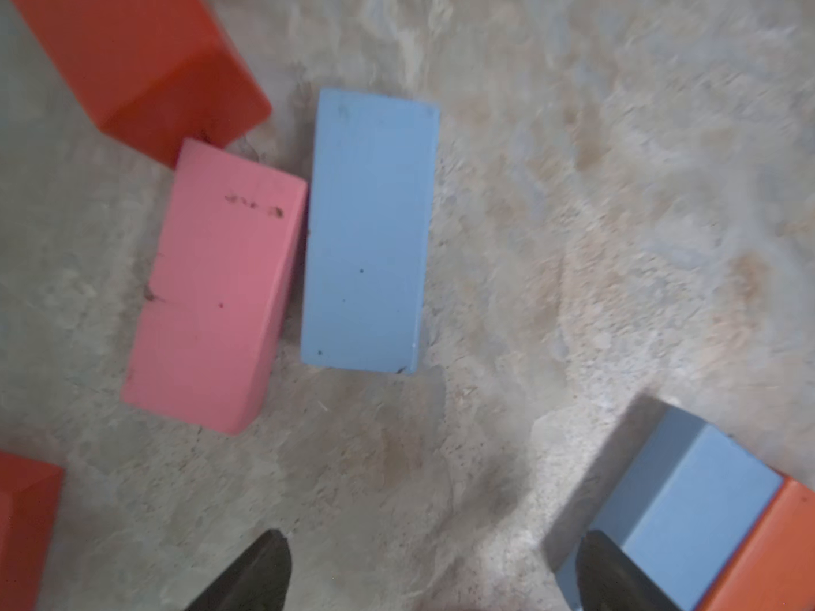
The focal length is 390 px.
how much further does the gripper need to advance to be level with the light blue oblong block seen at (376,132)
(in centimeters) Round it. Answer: About 3 centimeters.
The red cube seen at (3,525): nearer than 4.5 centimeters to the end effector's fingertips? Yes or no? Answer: no
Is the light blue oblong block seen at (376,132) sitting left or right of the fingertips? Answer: Should be left.
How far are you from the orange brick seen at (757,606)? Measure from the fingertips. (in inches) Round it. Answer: 4 inches in a straight line.
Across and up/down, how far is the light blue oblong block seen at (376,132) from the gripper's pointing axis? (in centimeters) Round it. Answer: Move the gripper 1 centimeter left and 8 centimeters up.
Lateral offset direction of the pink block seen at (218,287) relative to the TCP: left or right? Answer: Pretty sure it's left.
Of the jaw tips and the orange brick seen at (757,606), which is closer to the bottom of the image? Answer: The orange brick seen at (757,606) is nearer the bottom of the image than the jaw tips.
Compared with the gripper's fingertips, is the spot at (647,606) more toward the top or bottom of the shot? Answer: The spot at (647,606) is nearer the bottom of the shot than the gripper's fingertips.
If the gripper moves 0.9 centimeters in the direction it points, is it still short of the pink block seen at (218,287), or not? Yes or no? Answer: yes
